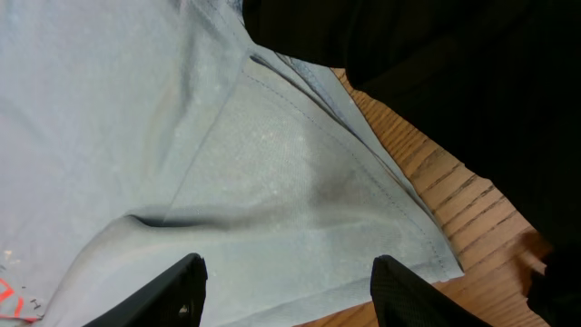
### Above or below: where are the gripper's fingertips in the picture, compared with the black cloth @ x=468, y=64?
below

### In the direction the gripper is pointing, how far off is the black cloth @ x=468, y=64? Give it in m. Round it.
approximately 0.06 metres

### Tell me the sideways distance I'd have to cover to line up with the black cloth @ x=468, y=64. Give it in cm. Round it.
right: 8 centimetres

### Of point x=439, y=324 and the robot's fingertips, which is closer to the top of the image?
the robot's fingertips

